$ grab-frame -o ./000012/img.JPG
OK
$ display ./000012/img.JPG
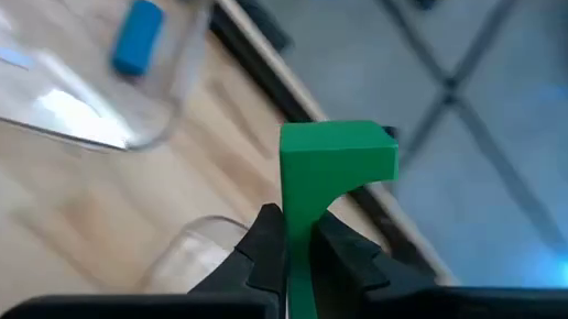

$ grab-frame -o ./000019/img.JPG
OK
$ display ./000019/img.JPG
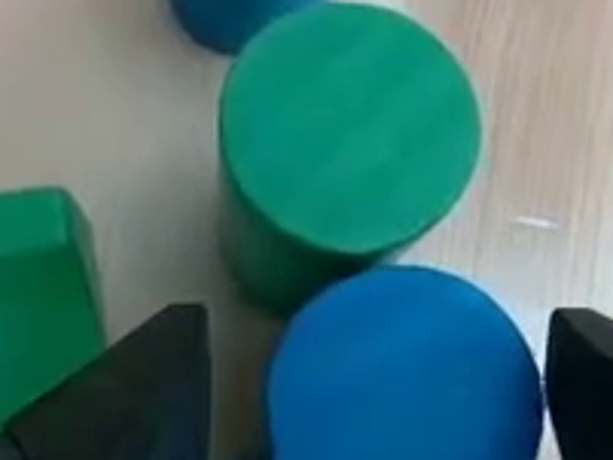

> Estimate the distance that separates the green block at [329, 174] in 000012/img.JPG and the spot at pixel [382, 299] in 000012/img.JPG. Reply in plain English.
The distance of the green block at [329, 174] in 000012/img.JPG from the spot at pixel [382, 299] in 000012/img.JPG is about 38 mm.
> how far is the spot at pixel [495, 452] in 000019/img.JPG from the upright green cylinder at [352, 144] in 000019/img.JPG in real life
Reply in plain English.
Straight-line distance, the upright green cylinder at [352, 144] in 000019/img.JPG to the spot at pixel [495, 452] in 000019/img.JPG: 36 mm.
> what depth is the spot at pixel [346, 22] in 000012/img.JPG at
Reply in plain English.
Seen from the camera, the spot at pixel [346, 22] in 000012/img.JPG lies at a depth of 1513 mm.
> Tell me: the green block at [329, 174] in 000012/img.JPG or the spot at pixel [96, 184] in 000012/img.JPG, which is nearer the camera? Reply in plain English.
Between the green block at [329, 174] in 000012/img.JPG and the spot at pixel [96, 184] in 000012/img.JPG, the lens is nearest to the green block at [329, 174] in 000012/img.JPG.
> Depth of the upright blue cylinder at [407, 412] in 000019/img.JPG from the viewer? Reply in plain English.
The upright blue cylinder at [407, 412] in 000019/img.JPG lies at roughly 104 mm from the camera.
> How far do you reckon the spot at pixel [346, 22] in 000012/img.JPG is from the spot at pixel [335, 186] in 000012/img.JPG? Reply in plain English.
A straight line from the spot at pixel [346, 22] in 000012/img.JPG to the spot at pixel [335, 186] in 000012/img.JPG would be 1559 mm long.
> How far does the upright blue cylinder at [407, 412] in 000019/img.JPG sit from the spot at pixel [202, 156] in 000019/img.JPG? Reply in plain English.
From the spot at pixel [202, 156] in 000019/img.JPG to the upright blue cylinder at [407, 412] in 000019/img.JPG it is 79 mm.
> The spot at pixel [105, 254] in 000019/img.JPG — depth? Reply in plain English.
In camera coordinates, the spot at pixel [105, 254] in 000019/img.JPG has a depth of 166 mm.
